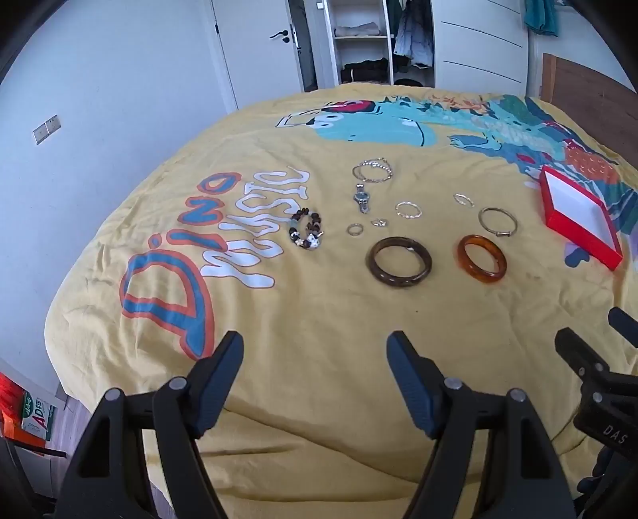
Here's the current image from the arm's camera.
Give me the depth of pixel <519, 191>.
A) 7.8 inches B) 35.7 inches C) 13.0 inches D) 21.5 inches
C
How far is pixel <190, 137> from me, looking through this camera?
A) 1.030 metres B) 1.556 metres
B
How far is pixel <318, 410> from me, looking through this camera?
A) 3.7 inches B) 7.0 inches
B
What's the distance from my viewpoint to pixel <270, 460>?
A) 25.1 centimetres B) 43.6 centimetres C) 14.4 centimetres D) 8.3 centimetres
C
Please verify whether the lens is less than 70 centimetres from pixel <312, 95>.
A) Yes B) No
B
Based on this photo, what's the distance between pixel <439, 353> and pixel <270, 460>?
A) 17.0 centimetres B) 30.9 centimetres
A
